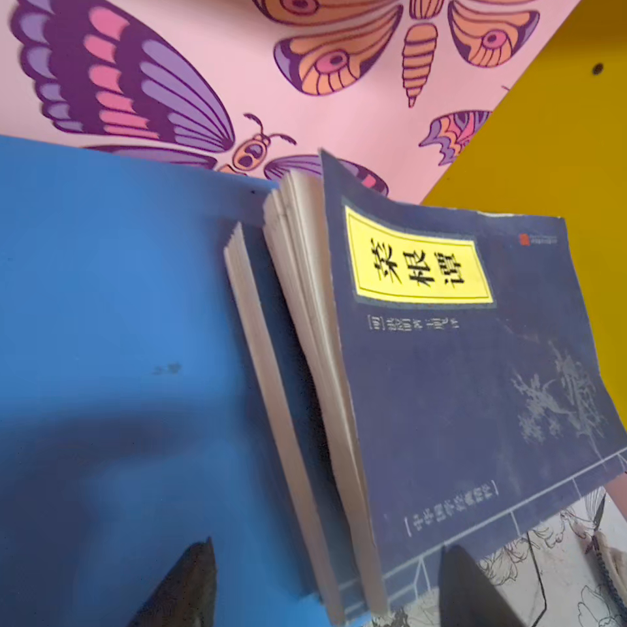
Prompt: with the gripper stationary, does the top book located at <474, 430> need to move left to line up with it?
A. Yes B. No
Response: A.

Prompt: On the screen, to get to the yellow label located at <409, 267>, which vertical direction does the top book located at <474, 430> need to take?
A. down B. up
Response: B.

Prompt: Hey, the gripper's getting a bit close to the yellow label located at <409, 267> — which way should it scoot sideways to line up?
A. right B. left
Response: A.

Prompt: If the camera-carrying gripper advances 200 millimetres, do the fingertips travel past the point even with the yellow label located at <409, 267>?
A. Yes B. No
Response: A.

